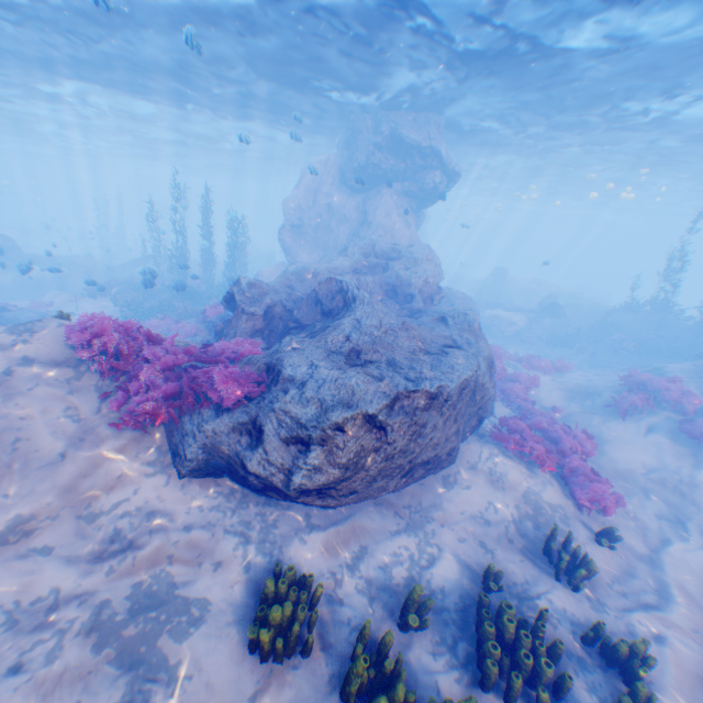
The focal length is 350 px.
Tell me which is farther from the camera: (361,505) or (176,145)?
(176,145)

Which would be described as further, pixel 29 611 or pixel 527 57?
pixel 527 57

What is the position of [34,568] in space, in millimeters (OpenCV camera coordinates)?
(-4011, 2746, 4449)

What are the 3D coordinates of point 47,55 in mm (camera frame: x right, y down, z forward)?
(-15027, -14646, 17391)

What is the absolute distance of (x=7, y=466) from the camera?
5117 mm

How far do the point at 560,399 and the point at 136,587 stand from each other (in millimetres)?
15157

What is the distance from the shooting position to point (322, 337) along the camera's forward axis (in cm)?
780

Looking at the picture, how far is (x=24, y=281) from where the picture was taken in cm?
2762

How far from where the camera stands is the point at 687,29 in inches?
449

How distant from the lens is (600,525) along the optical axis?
8.02 m

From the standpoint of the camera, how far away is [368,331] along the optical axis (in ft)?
26.8

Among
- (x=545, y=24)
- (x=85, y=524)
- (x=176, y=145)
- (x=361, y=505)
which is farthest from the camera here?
(x=176, y=145)

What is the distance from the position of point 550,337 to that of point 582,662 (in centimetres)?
2412

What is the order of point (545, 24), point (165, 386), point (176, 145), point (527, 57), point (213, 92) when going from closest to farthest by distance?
point (165, 386), point (545, 24), point (527, 57), point (213, 92), point (176, 145)

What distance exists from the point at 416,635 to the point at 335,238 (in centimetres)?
2140

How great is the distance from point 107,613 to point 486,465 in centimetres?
759

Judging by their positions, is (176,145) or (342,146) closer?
(342,146)

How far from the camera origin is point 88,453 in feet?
18.8

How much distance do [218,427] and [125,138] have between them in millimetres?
40652

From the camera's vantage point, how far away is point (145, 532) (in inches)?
207

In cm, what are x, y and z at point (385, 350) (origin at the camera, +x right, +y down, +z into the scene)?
(74, -1, 773)

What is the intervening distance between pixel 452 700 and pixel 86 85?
3112 centimetres

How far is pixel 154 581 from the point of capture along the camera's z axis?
475cm
